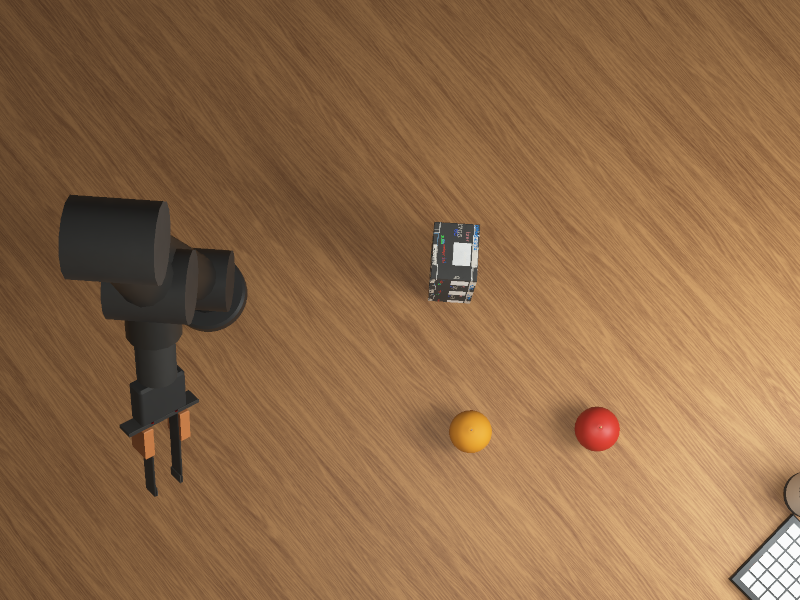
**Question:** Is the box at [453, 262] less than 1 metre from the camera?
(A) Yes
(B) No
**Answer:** B

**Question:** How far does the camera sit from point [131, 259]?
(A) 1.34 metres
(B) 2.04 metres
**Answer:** A

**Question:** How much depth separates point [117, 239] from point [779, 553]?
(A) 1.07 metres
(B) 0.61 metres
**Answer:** B

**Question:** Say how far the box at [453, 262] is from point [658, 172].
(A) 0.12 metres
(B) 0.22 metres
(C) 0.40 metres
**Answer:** C

